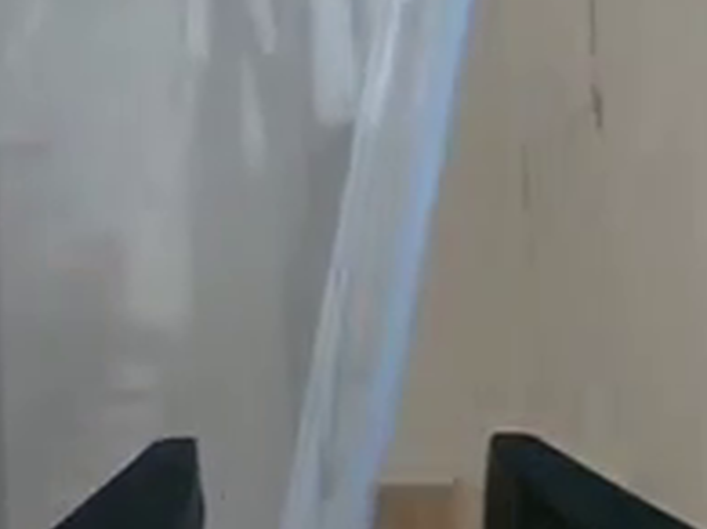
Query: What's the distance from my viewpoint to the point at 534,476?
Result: 9.7 cm
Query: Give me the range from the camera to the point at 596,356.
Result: 14.3 cm
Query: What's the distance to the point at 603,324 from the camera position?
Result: 14.3 cm
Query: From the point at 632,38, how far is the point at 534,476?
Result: 6.5 cm
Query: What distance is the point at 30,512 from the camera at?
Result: 14.7 cm
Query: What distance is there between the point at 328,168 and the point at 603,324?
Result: 3.7 cm
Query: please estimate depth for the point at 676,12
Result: 14.1 cm
